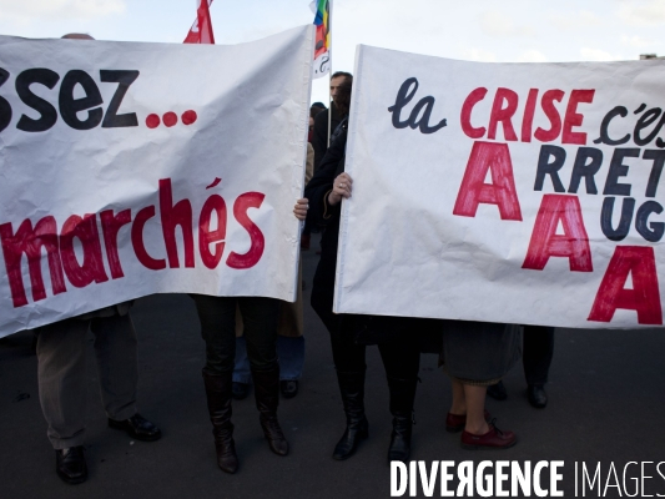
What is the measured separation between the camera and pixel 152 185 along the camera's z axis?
2606 millimetres

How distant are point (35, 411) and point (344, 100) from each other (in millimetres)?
2469

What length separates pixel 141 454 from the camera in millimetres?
3019

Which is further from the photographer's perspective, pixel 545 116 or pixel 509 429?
pixel 509 429

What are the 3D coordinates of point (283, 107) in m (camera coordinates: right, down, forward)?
(-0.21, -0.61, 2.62)

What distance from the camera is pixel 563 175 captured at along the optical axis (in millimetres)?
2577

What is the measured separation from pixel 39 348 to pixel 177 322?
236cm

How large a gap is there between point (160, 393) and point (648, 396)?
294 centimetres

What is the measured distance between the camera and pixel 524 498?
104 inches

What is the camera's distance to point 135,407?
126 inches

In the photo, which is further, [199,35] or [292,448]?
[199,35]

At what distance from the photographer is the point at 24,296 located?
96.6 inches

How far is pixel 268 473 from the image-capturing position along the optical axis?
112 inches

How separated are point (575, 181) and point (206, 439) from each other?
218cm

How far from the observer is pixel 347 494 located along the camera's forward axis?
8.74 feet

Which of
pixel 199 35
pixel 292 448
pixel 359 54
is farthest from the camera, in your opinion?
pixel 199 35

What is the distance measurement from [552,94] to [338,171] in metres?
0.98

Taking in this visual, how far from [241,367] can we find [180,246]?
1189 mm

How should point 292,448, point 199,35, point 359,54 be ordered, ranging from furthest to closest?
point 199,35 → point 292,448 → point 359,54

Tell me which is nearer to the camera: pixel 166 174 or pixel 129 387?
pixel 166 174

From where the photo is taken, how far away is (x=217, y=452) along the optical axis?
9.50 ft

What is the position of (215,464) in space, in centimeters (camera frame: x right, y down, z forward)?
(-56, 103, 291)

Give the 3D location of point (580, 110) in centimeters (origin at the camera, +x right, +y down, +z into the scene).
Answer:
(106, -59, 258)
